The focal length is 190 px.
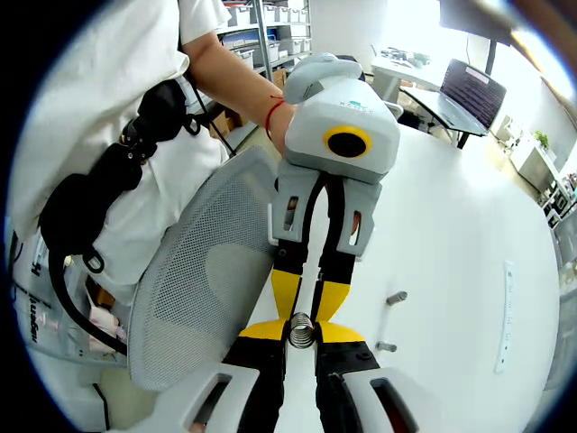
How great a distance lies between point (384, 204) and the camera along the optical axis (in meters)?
0.383

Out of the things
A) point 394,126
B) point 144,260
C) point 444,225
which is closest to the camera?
point 394,126

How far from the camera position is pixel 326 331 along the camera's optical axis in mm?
94

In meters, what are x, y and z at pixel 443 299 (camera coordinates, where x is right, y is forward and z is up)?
(0.278, 0.271, -0.132)

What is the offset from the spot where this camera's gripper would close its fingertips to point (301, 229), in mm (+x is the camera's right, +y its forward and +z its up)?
(-1, 10, 63)

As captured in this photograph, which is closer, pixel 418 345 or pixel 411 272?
pixel 418 345

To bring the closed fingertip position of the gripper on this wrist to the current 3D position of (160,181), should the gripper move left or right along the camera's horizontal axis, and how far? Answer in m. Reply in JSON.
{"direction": "left", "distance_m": 0.150}

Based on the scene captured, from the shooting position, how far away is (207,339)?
9.88 inches

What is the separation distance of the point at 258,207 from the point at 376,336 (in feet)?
0.997

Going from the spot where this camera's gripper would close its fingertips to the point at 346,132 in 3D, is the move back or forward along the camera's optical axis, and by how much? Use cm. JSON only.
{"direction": "back", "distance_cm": 3.5}

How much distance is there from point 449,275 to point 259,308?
14.74 inches

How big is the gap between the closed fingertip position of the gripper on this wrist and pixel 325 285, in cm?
2.8

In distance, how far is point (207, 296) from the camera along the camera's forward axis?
27.1 centimetres

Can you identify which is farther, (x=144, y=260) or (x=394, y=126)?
(x=144, y=260)

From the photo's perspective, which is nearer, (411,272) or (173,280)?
(173,280)

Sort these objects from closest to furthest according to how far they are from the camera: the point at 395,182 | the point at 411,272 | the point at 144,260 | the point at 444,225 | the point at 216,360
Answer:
1. the point at 144,260
2. the point at 216,360
3. the point at 411,272
4. the point at 444,225
5. the point at 395,182

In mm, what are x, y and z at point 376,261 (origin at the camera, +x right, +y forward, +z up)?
(142, 324, -55)

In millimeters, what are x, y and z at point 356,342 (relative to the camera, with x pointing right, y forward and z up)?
(29, 80, -55)

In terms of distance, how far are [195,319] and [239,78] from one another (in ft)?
1.141

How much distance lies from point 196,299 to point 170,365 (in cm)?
11.7

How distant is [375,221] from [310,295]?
0.635 feet

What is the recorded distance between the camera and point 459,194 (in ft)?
1.262

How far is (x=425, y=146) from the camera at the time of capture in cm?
48.4

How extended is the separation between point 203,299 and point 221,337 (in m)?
0.080

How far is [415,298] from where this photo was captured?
0.282 m

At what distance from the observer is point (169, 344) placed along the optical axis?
0.189 m

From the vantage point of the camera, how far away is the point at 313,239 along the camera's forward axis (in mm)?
355
